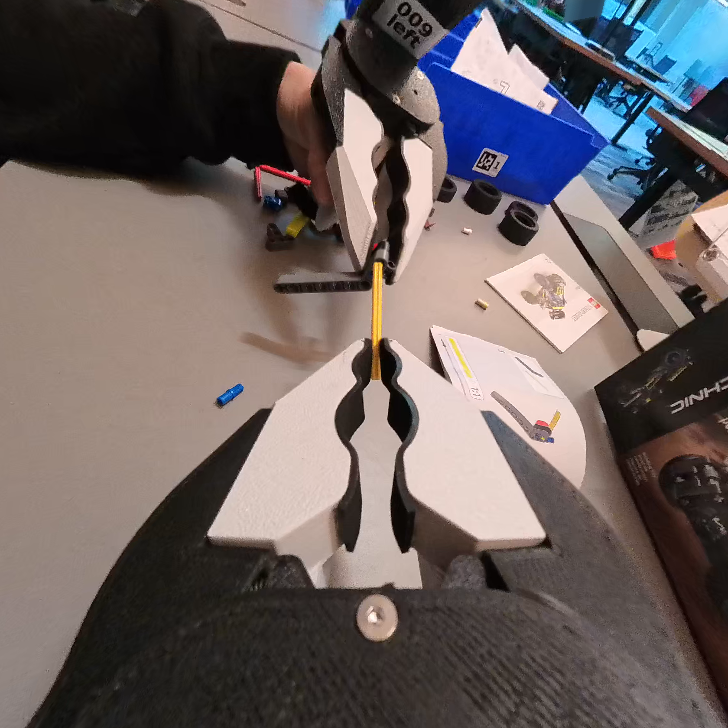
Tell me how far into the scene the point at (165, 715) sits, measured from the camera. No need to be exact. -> 4 cm.
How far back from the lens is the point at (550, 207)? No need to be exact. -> Estimated at 55 cm.
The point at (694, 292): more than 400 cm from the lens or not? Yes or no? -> No
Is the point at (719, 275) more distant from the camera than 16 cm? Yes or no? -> Yes
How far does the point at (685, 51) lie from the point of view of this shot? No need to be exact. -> I'd say 455 cm.
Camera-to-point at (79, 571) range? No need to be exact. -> It's about 14 cm away.
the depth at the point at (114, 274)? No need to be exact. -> That's 22 cm.
